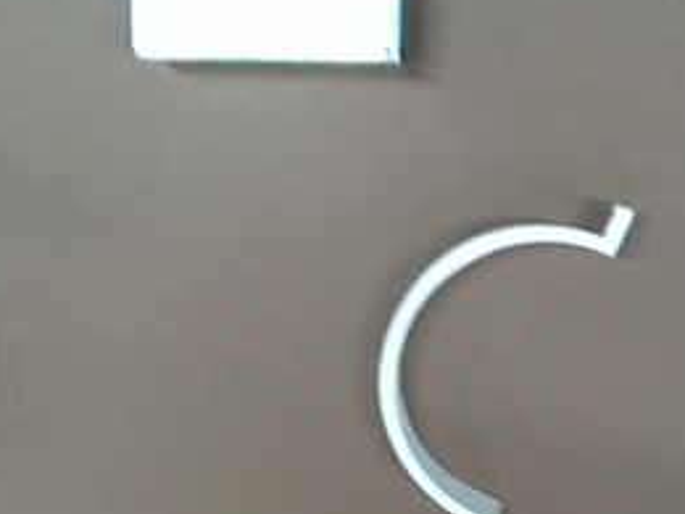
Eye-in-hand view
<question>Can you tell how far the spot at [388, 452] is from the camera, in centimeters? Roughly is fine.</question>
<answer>approx. 56 cm</answer>
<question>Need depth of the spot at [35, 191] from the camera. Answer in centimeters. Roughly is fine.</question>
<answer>approx. 57 cm</answer>
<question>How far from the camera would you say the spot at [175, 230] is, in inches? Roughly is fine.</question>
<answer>approx. 22 in</answer>
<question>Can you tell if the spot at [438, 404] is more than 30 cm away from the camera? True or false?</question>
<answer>true</answer>
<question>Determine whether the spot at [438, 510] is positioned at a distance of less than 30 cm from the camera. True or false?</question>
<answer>false</answer>
